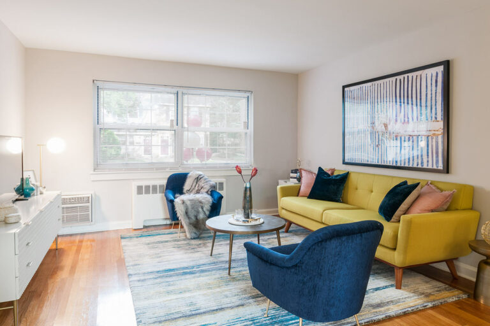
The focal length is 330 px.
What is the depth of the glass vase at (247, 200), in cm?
341.0
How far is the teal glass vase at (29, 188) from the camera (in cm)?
336.3
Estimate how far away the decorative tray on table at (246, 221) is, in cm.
328.6
